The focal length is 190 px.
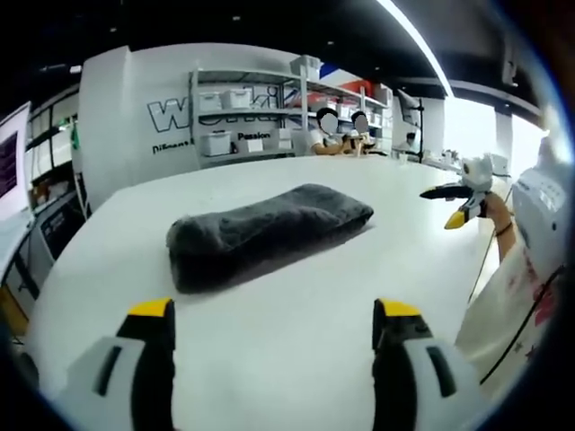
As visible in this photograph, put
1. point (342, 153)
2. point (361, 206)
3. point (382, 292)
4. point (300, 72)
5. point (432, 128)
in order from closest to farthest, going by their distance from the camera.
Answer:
point (382, 292), point (361, 206), point (342, 153), point (300, 72), point (432, 128)

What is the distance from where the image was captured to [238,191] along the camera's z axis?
1.924 ft

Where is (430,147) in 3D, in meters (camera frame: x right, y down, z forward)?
(4.087, -1.854, 3.726)

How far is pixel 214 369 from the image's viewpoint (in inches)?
4.60

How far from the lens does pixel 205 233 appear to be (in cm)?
19.1

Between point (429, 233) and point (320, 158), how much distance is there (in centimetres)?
107.6

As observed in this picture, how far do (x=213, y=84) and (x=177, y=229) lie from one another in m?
2.820

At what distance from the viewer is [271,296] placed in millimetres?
205

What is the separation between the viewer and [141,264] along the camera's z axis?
0.802ft

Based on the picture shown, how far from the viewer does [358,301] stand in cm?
19.0

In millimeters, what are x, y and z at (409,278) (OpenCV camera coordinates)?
(178, 89, 209)

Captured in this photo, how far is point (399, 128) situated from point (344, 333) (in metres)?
5.618

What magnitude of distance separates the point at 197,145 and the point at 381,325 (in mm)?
2562

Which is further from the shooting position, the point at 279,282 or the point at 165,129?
the point at 165,129

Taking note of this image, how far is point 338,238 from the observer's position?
1.050 ft

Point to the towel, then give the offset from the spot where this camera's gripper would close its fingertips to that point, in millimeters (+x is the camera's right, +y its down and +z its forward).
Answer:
(265,233), offset (-18, -28, 116)

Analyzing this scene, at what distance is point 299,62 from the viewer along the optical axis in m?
2.293

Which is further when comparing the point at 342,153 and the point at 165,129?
the point at 165,129
